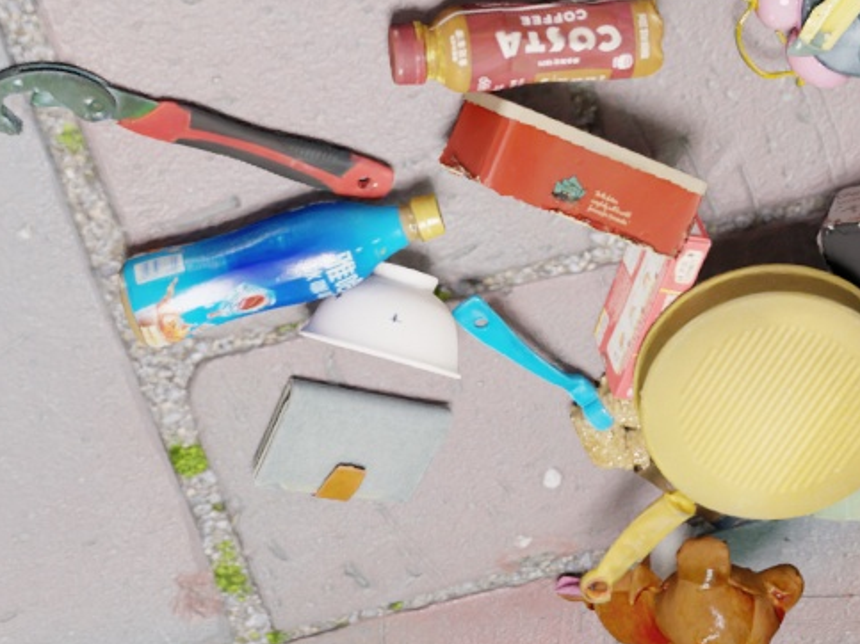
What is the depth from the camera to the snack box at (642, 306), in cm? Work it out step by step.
Edges: (698, 218), (601, 392)
Physical size parallel to the image plane ~ 14.6 cm
Size in the image = sqrt((698 - 601)**2 + (392 - 218)**2) = 199 px
Focal length ~ 1630 px
Distance = focal length * physical size / size in the image = 1630 * 14.6 / 199 = 119.6 cm
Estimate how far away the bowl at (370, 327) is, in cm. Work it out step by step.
Edges: (302, 326), (459, 369)
Physical size parallel to the image plane ~ 11.5 cm
Size in the image = sqrt((459 - 302)**2 + (369 - 326)**2) = 163 px
Distance = focal length * physical size / size in the image = 1630 * 11.5 / 163 = 115.0 cm
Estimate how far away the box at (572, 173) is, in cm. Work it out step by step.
Edges: (451, 127), (694, 225)
Physical size parallel to the image plane ~ 17.7 cm
Size in the image = sqrt((694 - 451)**2 + (225 - 127)**2) = 262 px
Distance = focal length * physical size / size in the image = 1630 * 17.7 / 262 = 110.1 cm
